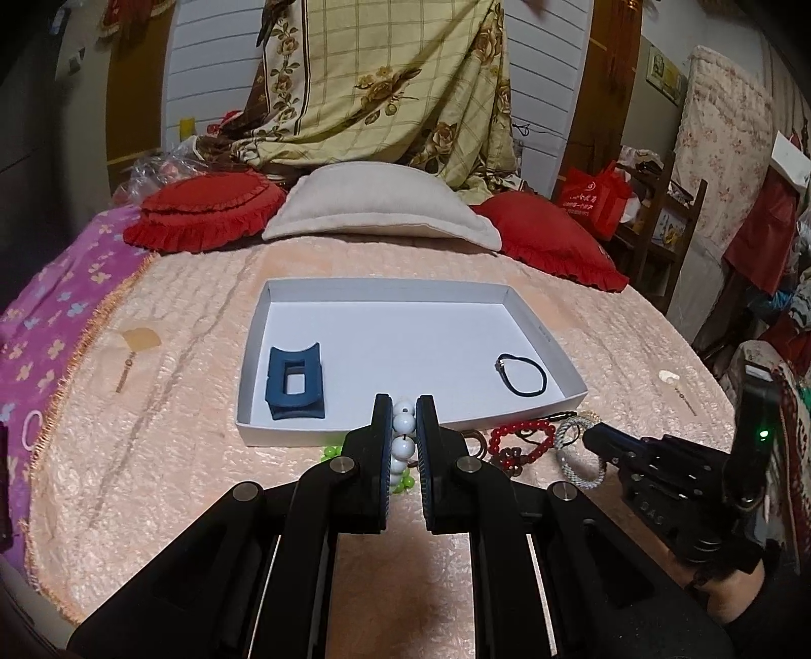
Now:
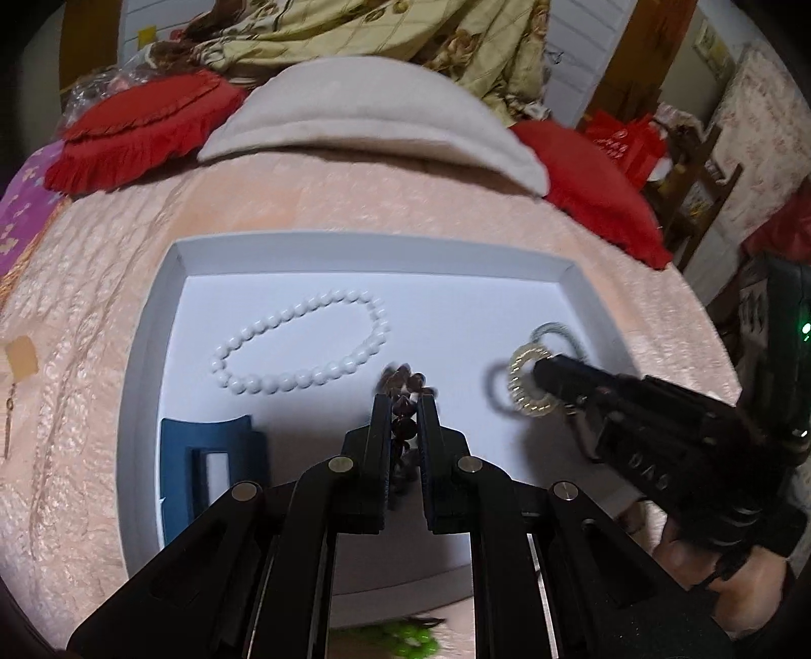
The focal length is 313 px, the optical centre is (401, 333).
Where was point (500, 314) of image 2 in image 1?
[455, 319]
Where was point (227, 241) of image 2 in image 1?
[297, 281]
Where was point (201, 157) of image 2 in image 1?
[265, 237]
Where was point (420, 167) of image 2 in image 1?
[410, 242]
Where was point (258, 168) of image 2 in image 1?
[304, 245]
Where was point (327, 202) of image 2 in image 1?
[350, 266]
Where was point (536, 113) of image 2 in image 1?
[512, 184]
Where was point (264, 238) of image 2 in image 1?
[318, 280]
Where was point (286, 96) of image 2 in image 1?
[318, 197]
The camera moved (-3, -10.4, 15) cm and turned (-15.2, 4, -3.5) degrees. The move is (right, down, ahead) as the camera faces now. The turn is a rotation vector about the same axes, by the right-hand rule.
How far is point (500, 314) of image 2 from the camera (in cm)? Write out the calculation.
In image 1: (455, 319)
Lens distortion: small
Corrected for the turn = (455, 319) rotated by (15.2, -4, 3.5) degrees = (438, 236)
Disparity in y = 236 − 314 = -78 px
Pixels from centre = 236 − 333 = -97 px
Depth = (focal length × move down − pixels from centre × move ahead) / disparity = (313 × (-10.4) − (-97) × 15) / (-78) = (-3255.2 − (-1455)) / (-78) = -1800.2 / (-78) = 23.1 cm
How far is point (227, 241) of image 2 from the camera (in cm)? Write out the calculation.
In image 1: (297, 281)
Lens distortion: too large to triangulate
Estimated depth ≈ 17.7 cm
